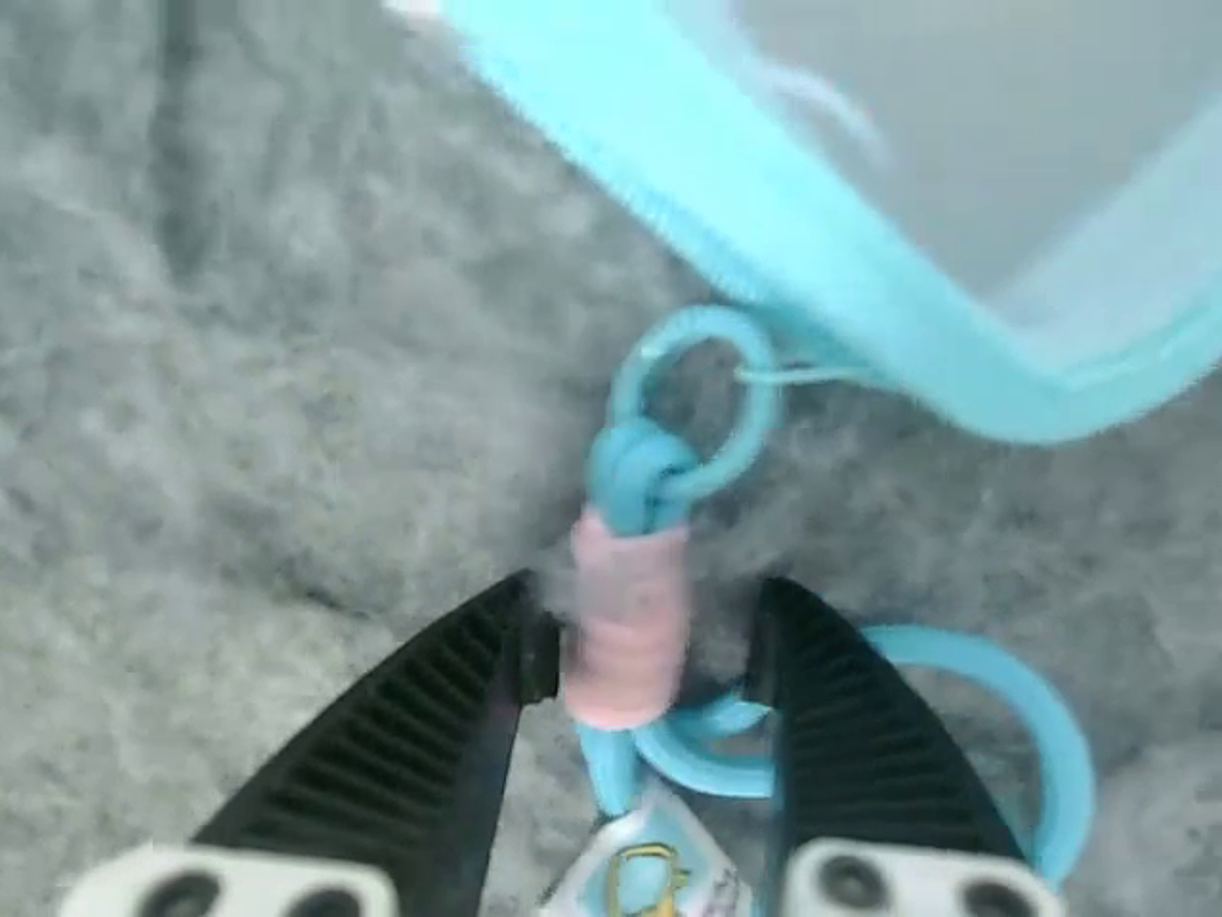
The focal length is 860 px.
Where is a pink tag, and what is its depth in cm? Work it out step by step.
Location: (629, 619)
Edge pixels: (570, 616), (690, 623)
Size in the image = √((690 - 570)² + (623 - 616)²) = 120 px
Actual size ≈ 1.6 cm
Distance from the camera = focal length · actual size / size in the image = 860 · 1.6 / 120 = 11.5 cm
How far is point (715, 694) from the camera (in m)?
0.125
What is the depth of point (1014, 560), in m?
0.116
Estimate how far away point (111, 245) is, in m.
0.100
